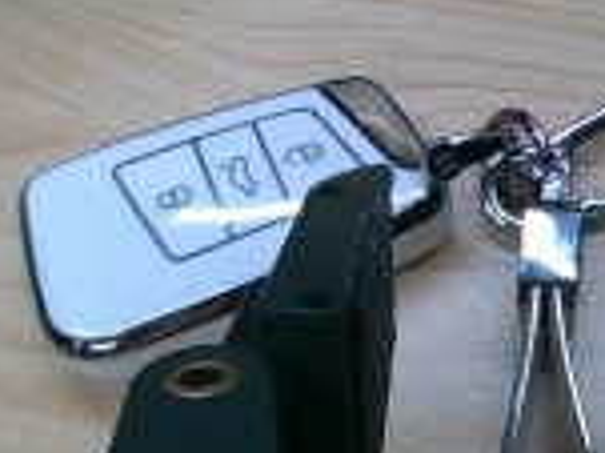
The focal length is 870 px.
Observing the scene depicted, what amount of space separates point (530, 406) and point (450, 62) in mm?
70

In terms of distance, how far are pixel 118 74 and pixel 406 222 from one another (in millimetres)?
75

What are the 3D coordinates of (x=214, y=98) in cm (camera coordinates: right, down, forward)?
(-1.6, -2.5, 17.4)

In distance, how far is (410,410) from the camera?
0.137 meters

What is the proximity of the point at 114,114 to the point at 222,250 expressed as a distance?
0.052 meters

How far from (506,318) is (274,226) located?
41 mm

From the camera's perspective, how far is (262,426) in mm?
67

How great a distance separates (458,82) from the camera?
0.166m

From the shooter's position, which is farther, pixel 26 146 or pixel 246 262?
pixel 26 146

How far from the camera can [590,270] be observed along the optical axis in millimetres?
142

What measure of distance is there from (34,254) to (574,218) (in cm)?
8.5

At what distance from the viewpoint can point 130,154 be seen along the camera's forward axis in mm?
151

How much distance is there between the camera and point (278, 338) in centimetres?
7.6

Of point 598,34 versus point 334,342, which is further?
point 598,34

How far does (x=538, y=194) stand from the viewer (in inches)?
5.35

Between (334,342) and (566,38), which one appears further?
(566,38)

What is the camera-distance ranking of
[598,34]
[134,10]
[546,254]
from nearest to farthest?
[546,254], [598,34], [134,10]

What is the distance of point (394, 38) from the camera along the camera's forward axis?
0.173 m

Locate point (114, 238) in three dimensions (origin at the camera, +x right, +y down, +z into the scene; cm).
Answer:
(-2.9, 0.2, 14.4)

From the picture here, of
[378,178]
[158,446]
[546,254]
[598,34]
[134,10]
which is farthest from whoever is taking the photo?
[134,10]

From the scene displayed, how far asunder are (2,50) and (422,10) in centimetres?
8.7

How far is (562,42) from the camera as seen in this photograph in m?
0.165

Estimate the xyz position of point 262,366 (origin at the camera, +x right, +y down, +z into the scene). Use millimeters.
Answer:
(-3, 12, 74)
